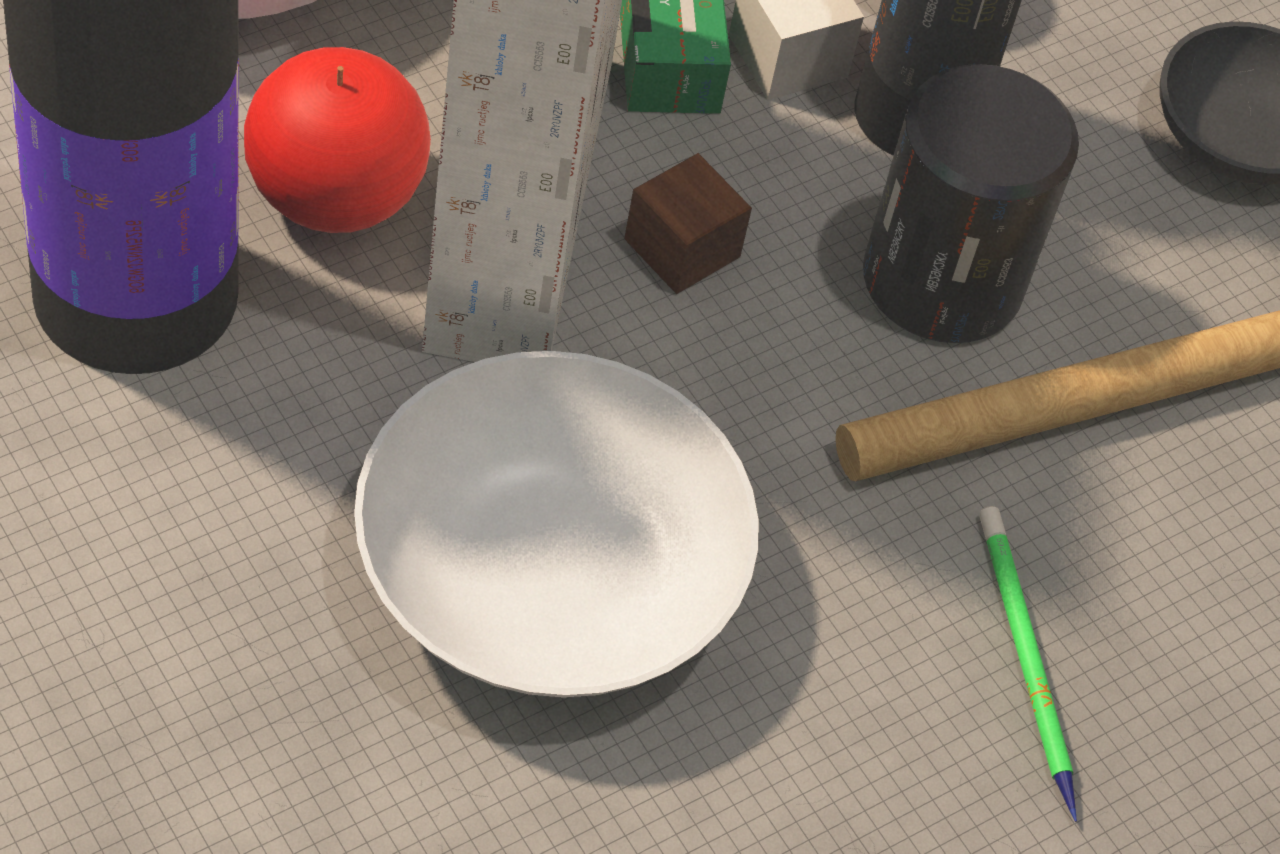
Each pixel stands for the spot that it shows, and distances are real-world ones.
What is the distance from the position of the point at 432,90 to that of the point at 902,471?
11.28 inches

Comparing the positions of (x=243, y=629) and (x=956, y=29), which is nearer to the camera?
(x=243, y=629)

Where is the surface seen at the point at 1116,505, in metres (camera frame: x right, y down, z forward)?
(0.206, 0.034, 1.243)

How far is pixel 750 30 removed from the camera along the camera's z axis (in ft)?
4.409

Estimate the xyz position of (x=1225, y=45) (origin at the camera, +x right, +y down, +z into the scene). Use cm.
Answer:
(28.0, -18.2, 137.7)

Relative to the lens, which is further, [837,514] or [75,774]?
[837,514]

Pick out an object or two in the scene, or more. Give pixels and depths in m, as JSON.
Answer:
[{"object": "can", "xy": [969, 202], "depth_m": 1.197}, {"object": "block", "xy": [687, 223], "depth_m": 1.254}]

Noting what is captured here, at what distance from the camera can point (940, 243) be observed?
4.014ft

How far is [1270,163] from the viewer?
4.455 ft

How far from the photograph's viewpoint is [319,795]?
1122mm

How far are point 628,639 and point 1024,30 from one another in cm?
40.5

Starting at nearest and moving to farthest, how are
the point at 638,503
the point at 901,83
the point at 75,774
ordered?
the point at 75,774 → the point at 638,503 → the point at 901,83

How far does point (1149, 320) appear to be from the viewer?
1.302m

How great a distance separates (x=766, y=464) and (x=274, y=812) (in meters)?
0.265

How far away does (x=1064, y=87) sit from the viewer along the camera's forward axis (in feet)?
4.512

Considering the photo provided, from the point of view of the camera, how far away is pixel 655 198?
1260 mm

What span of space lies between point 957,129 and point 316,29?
0.320 m

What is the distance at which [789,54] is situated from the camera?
1327mm
